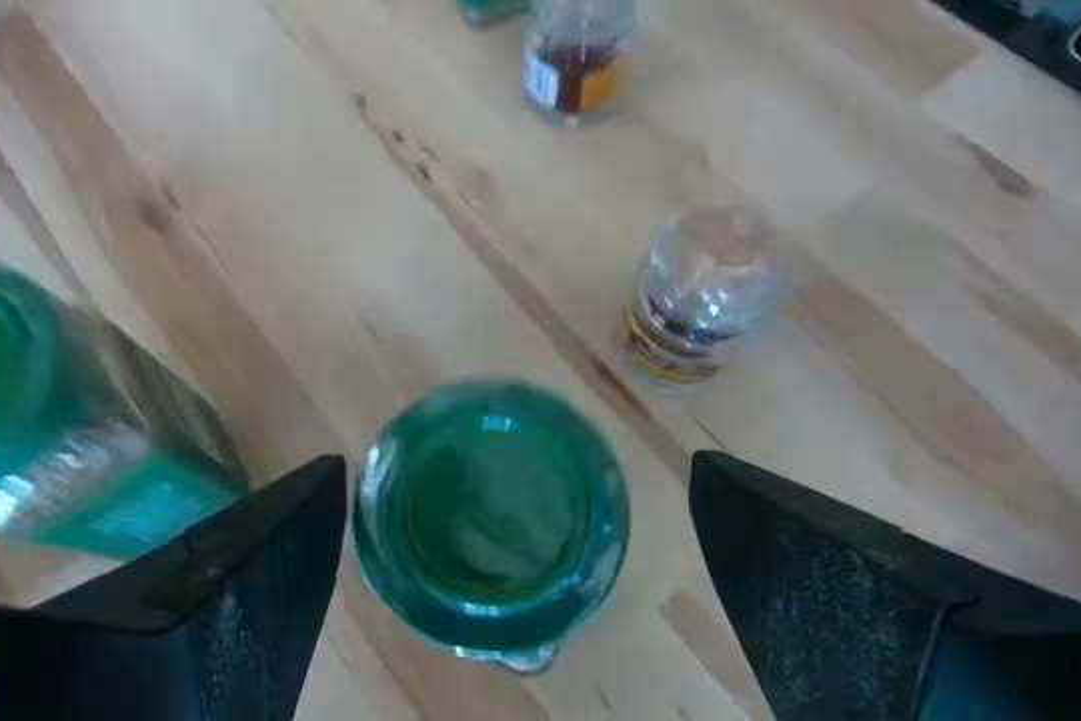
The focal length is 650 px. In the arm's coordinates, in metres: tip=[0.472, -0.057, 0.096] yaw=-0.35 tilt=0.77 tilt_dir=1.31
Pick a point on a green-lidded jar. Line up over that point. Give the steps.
Green-lidded jar: at (495, 519)
Spot straight below the gripper: (520, 479)
Gap right in the image ≈ -0.004 m
Gap up in the image ≈ -0.008 m
Image right, in the arm's axes = (cos(yaw), sin(yaw)) = (cos(-0.35), sin(-0.35)) = (0.939, -0.343)
Image up, in the arm's axes = (-sin(yaw), cos(yaw)) = (0.343, 0.939)
Move = gap right × image right + gap up × image up = -0.004 × (0.939, -0.343) + (-0.008) × (0.343, 0.939) = (-0.007, -0.006) m
New position = tip + move = (0.472, -0.057) + (-0.007, -0.006) = (0.465, -0.063) m
Length of the move = √((-0.007)² + (-0.006)²) = 0.009 m
Lined up before moving (within 0.02 m)? 0.009 < 0.02, so yes
